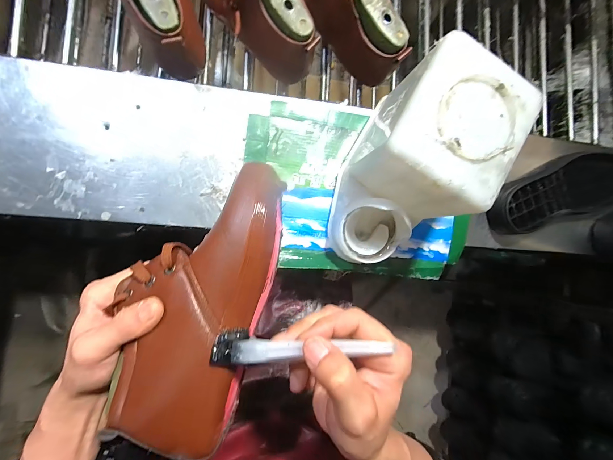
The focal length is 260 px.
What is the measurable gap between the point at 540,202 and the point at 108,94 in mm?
697

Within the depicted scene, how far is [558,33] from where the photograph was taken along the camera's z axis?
58.2cm

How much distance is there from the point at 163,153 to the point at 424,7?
1.828 feet

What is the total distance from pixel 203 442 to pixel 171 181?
0.316 metres

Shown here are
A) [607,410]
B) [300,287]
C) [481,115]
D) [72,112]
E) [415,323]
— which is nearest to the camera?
[481,115]

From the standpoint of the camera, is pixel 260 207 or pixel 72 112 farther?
pixel 72 112

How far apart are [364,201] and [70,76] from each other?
43.9 centimetres

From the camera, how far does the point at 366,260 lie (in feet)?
1.171

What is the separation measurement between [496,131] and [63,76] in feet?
1.792

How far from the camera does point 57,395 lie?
0.769 ft

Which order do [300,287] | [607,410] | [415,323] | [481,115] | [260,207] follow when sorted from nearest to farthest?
[260,207] → [481,115] → [300,287] → [607,410] → [415,323]

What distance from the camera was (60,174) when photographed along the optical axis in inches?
14.17

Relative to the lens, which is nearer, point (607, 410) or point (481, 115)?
point (481, 115)

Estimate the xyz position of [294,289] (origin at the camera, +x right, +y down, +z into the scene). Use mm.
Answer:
(-24, 115, 507)

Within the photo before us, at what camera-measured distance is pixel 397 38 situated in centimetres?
36.6

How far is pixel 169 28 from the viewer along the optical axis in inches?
12.78

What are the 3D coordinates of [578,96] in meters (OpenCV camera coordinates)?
(0.718, -0.352, 0.694)

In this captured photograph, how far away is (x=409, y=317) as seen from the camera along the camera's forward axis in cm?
117.0

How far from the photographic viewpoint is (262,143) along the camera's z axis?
0.389m

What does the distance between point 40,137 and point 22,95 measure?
2.38 inches

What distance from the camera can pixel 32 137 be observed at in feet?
1.171

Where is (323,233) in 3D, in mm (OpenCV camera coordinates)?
(26, 6, 404)

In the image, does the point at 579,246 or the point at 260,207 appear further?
the point at 579,246
